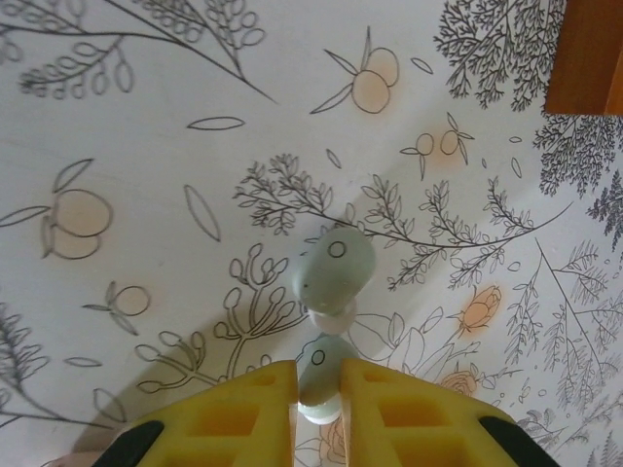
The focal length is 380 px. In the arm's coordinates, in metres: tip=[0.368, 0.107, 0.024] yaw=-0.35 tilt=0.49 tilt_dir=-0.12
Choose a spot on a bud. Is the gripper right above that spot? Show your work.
Bud: at (318, 374)
Where the gripper would land: (299, 353)
Error right in the picture: about 0.003 m
Error up in the picture: about -0.005 m
Picture right, in the arm's axes = (cos(yaw), sin(yaw)) = (cos(-0.35), sin(-0.35)) = (0.939, -0.343)
Picture up, in the arm's axes = (-sin(yaw), cos(yaw)) = (0.343, 0.939)
Move = error right * picture right + error up * picture up = 0.003 * (0.939, -0.343) + (-0.005) * (0.343, 0.939) = (0.001, -0.006) m
Target = tip + move = (0.368, 0.107) + (0.001, -0.006) = (0.369, 0.101) m
Distance to move = sqrt(0.001^2 + (-0.006)^2) = 0.006 m
Lined up (within 0.02 m)? 0.006 < 0.02, so yes
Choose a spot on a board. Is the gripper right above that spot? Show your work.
Board: at (589, 53)
Where the gripper would land: (299, 353)
Error right in the picture: about 0.088 m
Error up in the picture: about 0.076 m
Picture right, in the arm's axes = (cos(yaw), sin(yaw)) = (cos(-0.35), sin(-0.35)) = (0.939, -0.343)
Picture up, in the arm's axes = (-sin(yaw), cos(yaw)) = (0.343, 0.939)
Move = error right * picture right + error up * picture up = 0.088 * (0.939, -0.343) + 0.076 * (0.343, 0.939) = (0.109, 0.041) m
Target = tip + move = (0.368, 0.107) + (0.109, 0.041) = (0.477, 0.148) m
Distance to move = sqrt(0.109^2 + 0.041^2) = 0.116 m
Lined up (within 0.02 m)? 0.116 >= 0.02, so no
